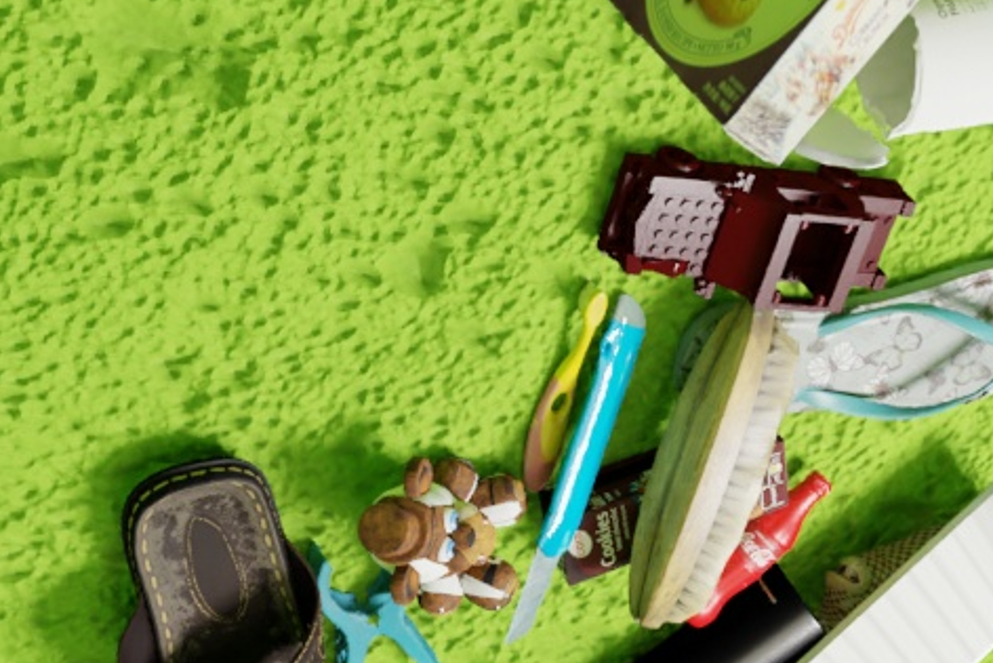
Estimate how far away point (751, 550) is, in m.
1.15
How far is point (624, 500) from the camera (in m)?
1.10
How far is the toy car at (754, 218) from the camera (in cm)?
101.5
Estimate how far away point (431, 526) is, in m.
0.99
